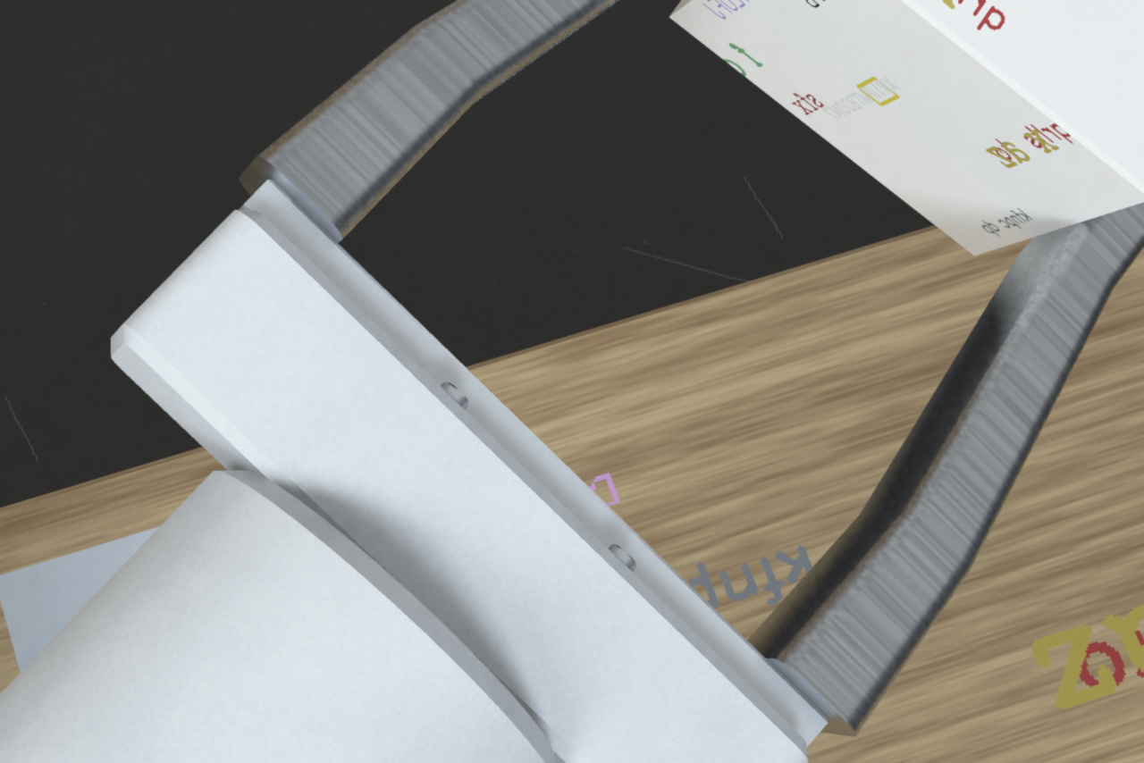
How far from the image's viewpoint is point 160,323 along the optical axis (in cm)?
39.8

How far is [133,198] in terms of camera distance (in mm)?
1384

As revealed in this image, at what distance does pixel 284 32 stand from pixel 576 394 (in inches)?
30.82

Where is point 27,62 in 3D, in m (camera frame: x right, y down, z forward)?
(-0.270, -0.158, 1.415)

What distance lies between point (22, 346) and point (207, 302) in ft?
3.191

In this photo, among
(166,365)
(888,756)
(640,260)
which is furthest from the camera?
(640,260)

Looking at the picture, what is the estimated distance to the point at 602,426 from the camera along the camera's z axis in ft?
2.206

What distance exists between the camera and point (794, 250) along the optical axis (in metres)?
1.377

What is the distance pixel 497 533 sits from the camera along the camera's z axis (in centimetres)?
40.7

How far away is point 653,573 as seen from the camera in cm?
42.1

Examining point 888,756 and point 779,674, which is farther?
point 888,756

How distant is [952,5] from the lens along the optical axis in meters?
0.408

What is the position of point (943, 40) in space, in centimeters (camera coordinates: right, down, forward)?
(5.3, -4.9, 41.0)

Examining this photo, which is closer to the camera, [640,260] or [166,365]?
[166,365]

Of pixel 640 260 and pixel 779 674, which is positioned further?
pixel 640 260

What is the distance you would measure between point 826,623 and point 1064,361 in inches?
2.18

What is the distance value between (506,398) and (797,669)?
265 mm

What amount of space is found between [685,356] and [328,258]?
0.275 metres

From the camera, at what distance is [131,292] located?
1.362 meters

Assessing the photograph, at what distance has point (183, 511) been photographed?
0.405 metres

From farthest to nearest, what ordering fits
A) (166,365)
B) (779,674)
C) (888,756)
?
(888,756), (779,674), (166,365)

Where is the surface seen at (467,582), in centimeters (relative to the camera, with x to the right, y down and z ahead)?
(-1.5, 2.8, 40.5)

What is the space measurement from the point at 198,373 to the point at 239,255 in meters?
0.018
